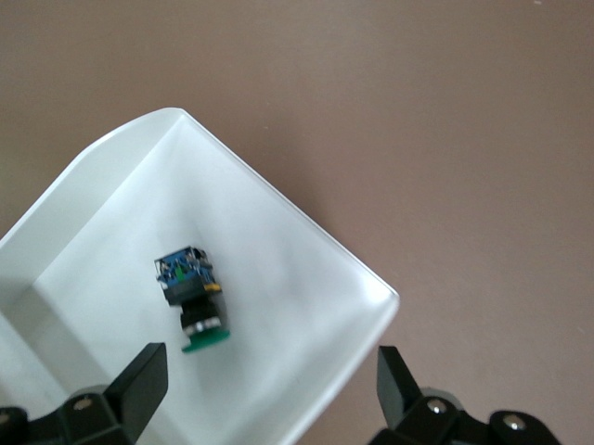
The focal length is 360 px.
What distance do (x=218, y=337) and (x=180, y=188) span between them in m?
0.133

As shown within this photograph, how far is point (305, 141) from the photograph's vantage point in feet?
1.263

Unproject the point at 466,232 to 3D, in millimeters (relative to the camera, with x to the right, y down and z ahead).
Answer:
(162, 8, 347)

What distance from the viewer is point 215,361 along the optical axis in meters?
0.292

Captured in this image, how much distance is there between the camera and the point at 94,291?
1.035 ft

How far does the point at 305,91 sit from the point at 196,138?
14.0cm

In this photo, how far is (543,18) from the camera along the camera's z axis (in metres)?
0.359

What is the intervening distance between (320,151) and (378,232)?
10.4 centimetres

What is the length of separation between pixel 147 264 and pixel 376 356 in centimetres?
23.0

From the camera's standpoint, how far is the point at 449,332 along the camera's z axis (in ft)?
1.109

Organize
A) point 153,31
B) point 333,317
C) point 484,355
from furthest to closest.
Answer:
point 153,31 > point 484,355 > point 333,317

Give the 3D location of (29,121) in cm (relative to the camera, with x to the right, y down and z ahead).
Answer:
(-34.1, -12.9, 44.9)

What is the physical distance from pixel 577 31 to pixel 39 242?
1.756 feet

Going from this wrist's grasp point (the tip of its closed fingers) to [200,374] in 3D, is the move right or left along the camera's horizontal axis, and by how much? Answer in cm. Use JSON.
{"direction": "left", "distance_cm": 7.0}

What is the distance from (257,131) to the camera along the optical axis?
39.6 cm

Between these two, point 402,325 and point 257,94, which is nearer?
point 402,325

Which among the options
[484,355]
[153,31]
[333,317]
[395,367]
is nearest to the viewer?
[395,367]

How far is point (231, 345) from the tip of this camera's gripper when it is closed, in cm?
14.0

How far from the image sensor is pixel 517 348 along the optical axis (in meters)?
0.326

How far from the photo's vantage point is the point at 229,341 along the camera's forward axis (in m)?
0.292

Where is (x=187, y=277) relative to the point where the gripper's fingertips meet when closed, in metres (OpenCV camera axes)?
(-0.075, -0.018, 0.114)

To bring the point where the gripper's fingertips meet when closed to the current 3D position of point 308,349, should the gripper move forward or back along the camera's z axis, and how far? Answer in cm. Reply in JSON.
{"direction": "forward", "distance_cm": 11.8}

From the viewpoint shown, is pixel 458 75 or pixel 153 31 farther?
pixel 153 31

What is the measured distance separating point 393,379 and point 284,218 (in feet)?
0.627

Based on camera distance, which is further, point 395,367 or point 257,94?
point 257,94

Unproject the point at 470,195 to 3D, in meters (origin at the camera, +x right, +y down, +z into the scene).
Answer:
(0.167, -0.028, 0.350)

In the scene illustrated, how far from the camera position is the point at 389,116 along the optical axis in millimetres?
374
